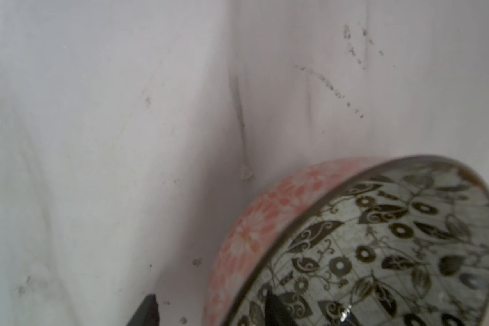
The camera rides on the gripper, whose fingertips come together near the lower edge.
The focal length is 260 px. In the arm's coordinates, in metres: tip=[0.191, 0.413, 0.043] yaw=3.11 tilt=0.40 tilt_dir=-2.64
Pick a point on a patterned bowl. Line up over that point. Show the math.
Patterned bowl: at (372, 244)
Spot straight below the gripper: (184, 259)
Error right in the picture ≈ 0.087 m
Error up in the picture ≈ 0.002 m
Picture right, in the arm's axes = (cos(yaw), sin(yaw)) = (cos(3.11), sin(3.11)) = (-1.000, 0.032)
Picture up, in the arm's axes = (-sin(yaw), cos(yaw)) = (-0.032, -1.000)
Move = error right × picture right + error up × picture up = 0.087 × (-1.000, 0.032) + 0.002 × (-0.032, -1.000) = (-0.087, 0.001) m
Goal = tip + move = (0.191, 0.413) + (-0.087, 0.001) = (0.104, 0.414) m
Distance to move = √((-0.087)² + 0.001²) = 0.087 m
Lined up before moving (within 0.02 m)? 0.087 ≥ 0.02, so no
